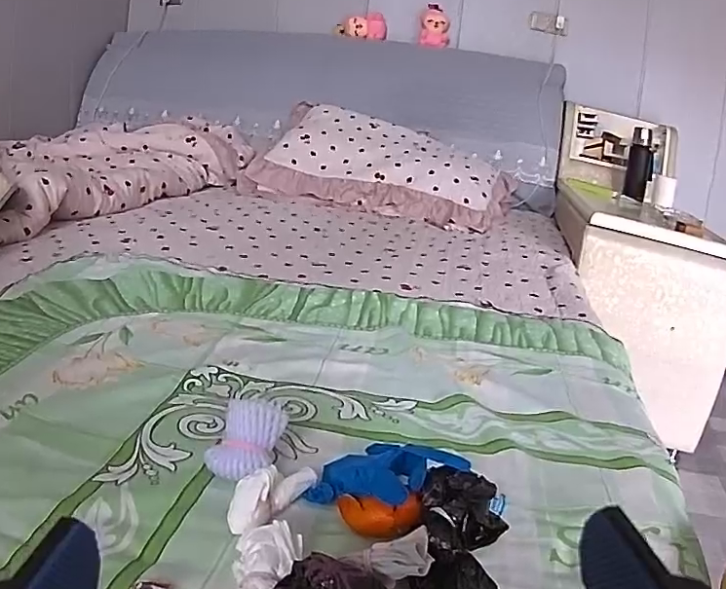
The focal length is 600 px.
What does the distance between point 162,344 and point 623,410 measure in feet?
1.96

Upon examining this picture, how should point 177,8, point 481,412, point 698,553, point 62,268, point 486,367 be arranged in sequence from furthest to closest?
point 177,8
point 62,268
point 486,367
point 481,412
point 698,553

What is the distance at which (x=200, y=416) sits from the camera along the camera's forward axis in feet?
1.96

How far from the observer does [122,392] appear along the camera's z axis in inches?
24.44

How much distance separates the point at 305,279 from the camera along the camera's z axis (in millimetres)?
1096

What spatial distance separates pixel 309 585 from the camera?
32.1 centimetres

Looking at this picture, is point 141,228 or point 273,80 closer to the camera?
point 141,228

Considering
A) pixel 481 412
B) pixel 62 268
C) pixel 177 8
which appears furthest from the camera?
pixel 177 8

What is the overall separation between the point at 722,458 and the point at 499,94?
1492 mm

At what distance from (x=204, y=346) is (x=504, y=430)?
1.308 ft

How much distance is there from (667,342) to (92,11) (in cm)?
261.7

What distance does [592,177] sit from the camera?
213.1cm

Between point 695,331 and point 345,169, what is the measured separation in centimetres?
112.9

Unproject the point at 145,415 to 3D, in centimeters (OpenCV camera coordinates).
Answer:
(-22.5, 12.3, 58.4)

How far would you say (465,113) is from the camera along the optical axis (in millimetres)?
2136

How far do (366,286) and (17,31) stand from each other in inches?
74.14

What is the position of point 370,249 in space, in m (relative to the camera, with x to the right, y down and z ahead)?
(0.019, -0.107, 1.432)

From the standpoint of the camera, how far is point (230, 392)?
66.0 centimetres

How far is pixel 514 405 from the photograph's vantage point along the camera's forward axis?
2.206 ft

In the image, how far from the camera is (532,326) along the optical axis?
920 mm

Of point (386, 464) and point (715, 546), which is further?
point (715, 546)

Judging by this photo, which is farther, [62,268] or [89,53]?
[89,53]

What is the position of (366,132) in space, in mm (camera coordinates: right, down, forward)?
(16, -546, 1973)
